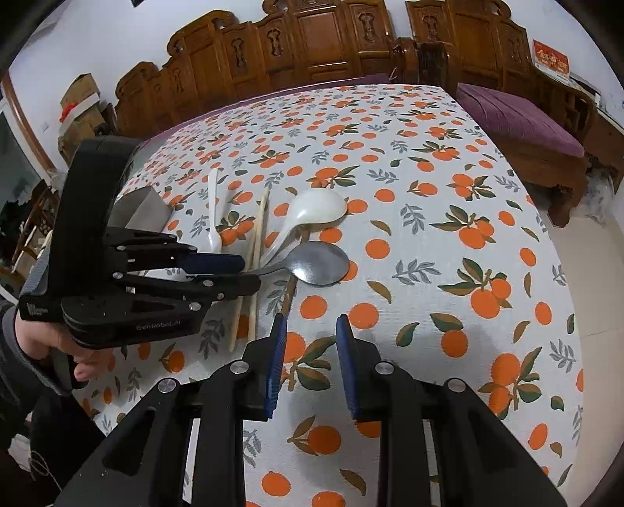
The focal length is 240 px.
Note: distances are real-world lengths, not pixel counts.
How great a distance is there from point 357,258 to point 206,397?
163 millimetres

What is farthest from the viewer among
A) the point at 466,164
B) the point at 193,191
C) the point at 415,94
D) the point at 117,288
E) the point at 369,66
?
the point at 369,66

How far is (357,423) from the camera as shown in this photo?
0.416ft

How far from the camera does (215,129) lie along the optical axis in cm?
52.1

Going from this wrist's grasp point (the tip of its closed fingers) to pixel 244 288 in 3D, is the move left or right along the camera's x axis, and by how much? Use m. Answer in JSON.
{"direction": "left", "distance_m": 0.052}

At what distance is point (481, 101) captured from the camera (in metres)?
0.53

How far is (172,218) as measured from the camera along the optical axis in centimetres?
31.2

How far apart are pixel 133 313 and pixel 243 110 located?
0.65 m

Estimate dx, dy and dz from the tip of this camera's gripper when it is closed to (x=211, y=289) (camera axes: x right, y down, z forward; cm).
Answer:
(-6.6, -1.9, 1.8)

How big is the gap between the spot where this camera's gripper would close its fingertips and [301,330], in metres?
0.05

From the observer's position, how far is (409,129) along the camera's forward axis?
309 millimetres

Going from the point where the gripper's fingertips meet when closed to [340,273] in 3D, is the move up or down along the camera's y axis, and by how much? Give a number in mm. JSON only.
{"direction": "up", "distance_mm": 29}

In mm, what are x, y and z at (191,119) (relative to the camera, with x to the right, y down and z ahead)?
(-783, -949, 1233)

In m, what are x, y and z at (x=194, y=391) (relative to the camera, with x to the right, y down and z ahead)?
(-0.039, 0.043, 0.065)

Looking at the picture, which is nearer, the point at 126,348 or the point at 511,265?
the point at 511,265

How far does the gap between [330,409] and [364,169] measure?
0.820ft

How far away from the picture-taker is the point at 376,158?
27.7 cm

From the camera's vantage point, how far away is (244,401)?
63 millimetres

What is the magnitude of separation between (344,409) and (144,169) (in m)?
0.73

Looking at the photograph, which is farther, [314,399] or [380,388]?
[314,399]

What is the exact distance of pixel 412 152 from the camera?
0.27m

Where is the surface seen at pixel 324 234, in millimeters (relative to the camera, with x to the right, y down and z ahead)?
(13, -26, 222)

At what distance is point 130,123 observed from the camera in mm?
1296

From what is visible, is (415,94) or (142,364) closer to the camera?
(142,364)

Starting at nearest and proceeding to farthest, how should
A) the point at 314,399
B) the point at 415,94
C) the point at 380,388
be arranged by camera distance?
the point at 380,388, the point at 314,399, the point at 415,94

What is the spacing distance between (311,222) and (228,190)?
0.16 m
